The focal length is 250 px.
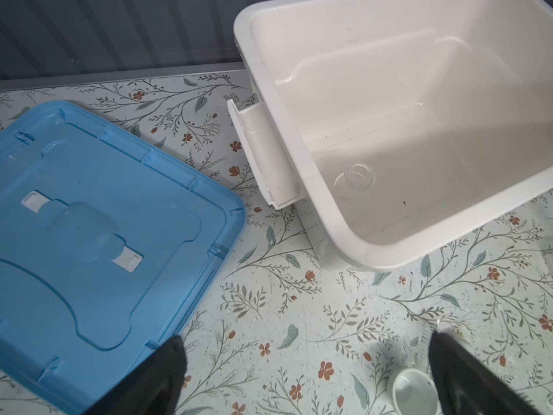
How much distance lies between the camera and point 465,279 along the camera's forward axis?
0.292 m

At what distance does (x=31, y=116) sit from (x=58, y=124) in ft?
0.099

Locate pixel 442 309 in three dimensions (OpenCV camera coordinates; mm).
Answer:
(200, 115, 280)

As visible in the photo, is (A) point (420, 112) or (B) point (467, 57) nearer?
(B) point (467, 57)

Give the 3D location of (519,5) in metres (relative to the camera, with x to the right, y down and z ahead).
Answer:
(0.269, -0.210, 0.243)

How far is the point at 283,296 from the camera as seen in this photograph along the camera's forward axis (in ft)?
0.966

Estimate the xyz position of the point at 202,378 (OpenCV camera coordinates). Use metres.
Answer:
(-0.073, 0.162, 0.268)

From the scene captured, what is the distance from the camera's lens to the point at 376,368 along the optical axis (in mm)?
261

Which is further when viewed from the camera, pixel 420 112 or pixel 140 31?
pixel 140 31

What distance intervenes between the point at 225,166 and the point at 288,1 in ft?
0.656

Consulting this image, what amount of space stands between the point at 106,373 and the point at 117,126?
27.8 cm

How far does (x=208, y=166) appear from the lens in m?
0.364

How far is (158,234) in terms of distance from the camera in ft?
1.058

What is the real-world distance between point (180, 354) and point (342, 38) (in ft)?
0.950

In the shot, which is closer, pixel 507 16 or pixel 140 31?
pixel 507 16

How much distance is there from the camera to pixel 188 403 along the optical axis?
260 mm

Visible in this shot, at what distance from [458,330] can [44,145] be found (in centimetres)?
57.0

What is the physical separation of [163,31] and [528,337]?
25.27 inches

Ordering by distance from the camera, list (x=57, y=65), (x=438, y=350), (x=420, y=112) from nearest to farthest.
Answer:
1. (x=438, y=350)
2. (x=420, y=112)
3. (x=57, y=65)

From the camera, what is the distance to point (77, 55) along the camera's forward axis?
43.8 centimetres

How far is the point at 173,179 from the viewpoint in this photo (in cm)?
35.3

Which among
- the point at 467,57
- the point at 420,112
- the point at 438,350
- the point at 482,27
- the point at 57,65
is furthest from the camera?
the point at 57,65

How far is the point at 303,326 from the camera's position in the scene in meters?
0.281
